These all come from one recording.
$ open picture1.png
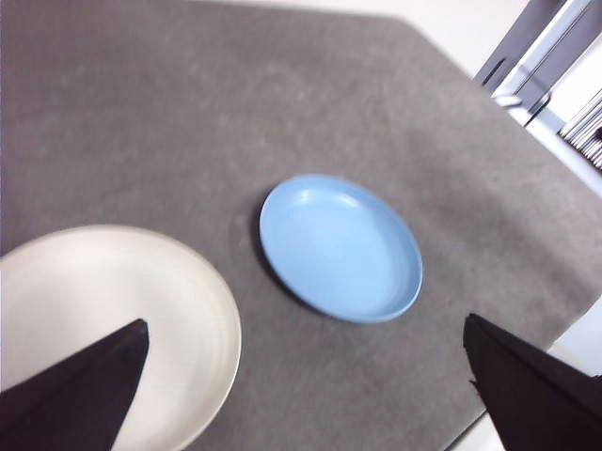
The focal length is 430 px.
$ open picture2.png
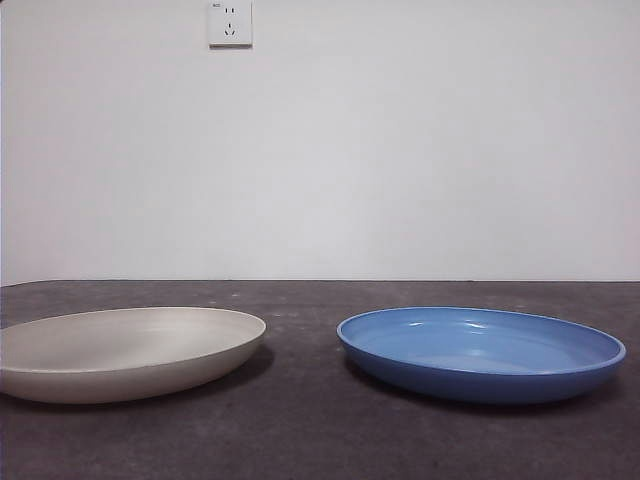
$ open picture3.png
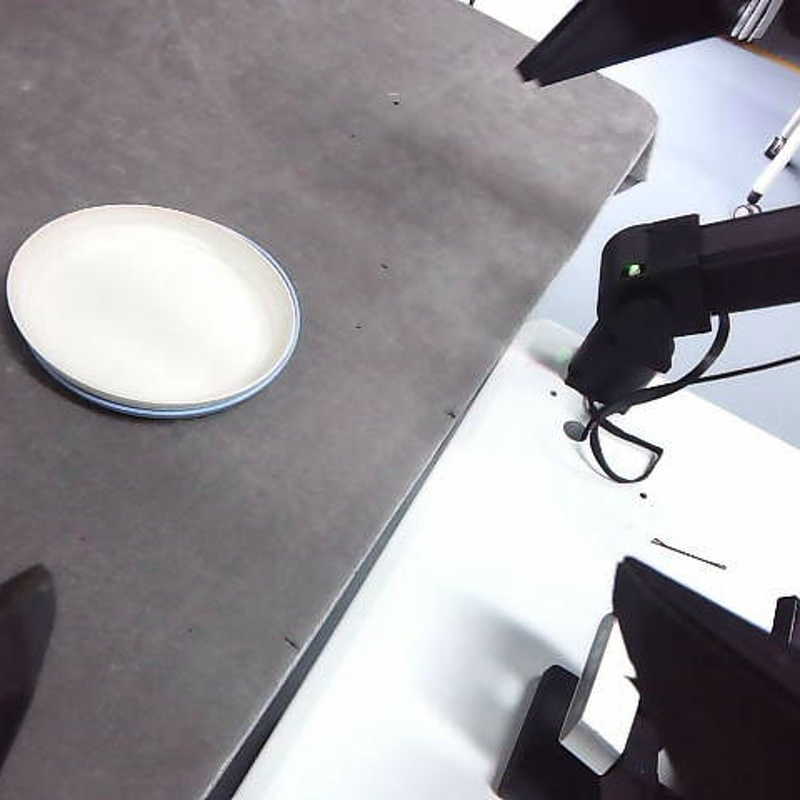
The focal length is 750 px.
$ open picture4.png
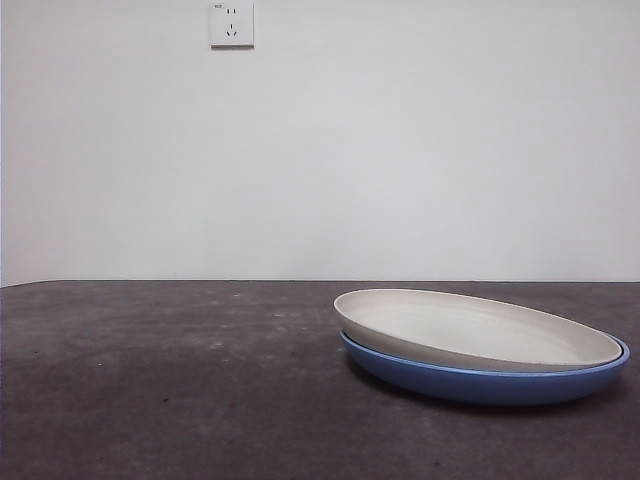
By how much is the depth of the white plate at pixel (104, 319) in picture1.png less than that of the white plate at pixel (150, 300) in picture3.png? 0.22m
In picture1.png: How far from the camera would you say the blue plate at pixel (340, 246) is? Around 0.51m
